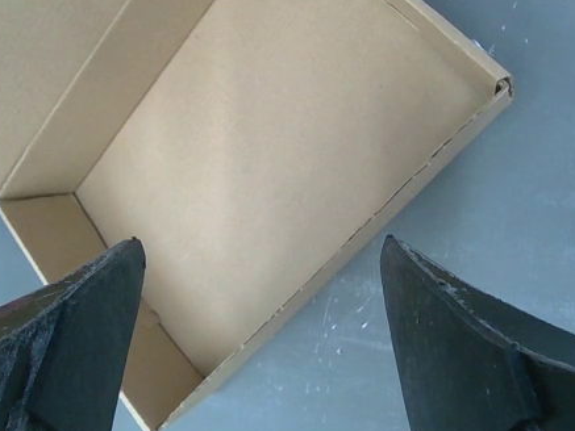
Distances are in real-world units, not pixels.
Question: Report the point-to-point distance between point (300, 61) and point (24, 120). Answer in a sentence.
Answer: distance from point (300, 61) to point (24, 120) is roughly 17.1 cm

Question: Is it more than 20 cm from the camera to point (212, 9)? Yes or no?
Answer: Yes

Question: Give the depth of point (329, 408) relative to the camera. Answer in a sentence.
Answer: Along the camera's viewing axis, point (329, 408) is 31.5 cm out.

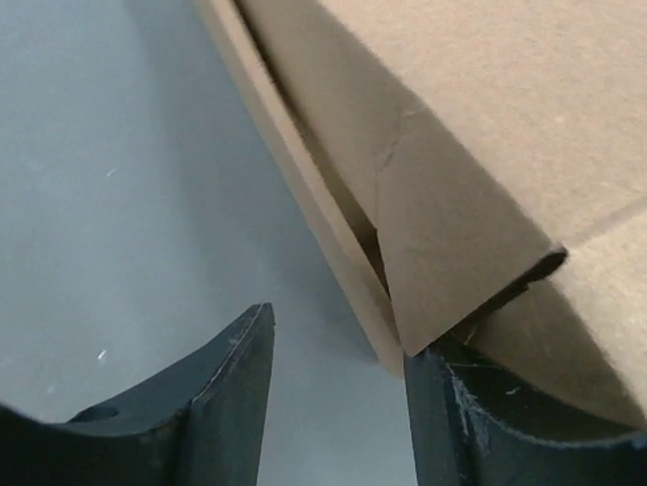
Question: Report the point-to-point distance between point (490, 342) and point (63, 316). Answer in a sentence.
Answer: distance from point (490, 342) to point (63, 316) is roughly 16.1 cm

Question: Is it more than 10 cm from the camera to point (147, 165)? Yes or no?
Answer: Yes

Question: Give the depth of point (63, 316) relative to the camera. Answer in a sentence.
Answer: Along the camera's viewing axis, point (63, 316) is 19.9 cm out.

